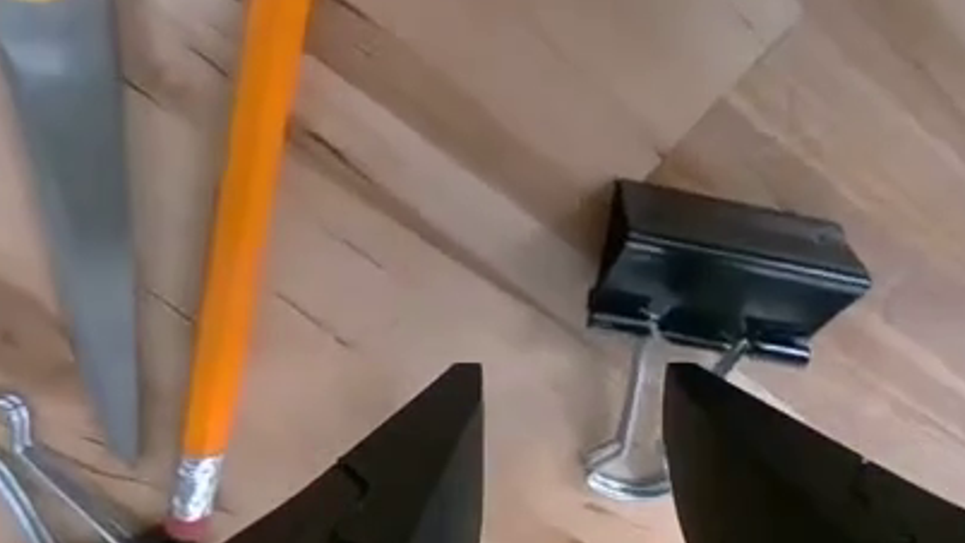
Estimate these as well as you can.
After rotating the image a quarter turn to the right, would the black binder clip at (728, 277) sit above or below the orange pencil at (238, 246)? below
If only the left half of the picture were blacked out, would the orange pencil at (238, 246) be mostly blacked out too? yes
